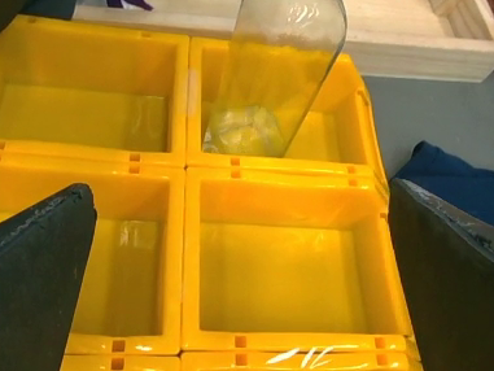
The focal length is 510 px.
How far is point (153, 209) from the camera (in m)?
0.38
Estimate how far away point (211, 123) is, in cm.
40.4
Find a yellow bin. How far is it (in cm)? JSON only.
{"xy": [291, 266], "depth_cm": 40.8}
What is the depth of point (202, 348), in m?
0.29
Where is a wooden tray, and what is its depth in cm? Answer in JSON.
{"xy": [420, 20], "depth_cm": 60.5}
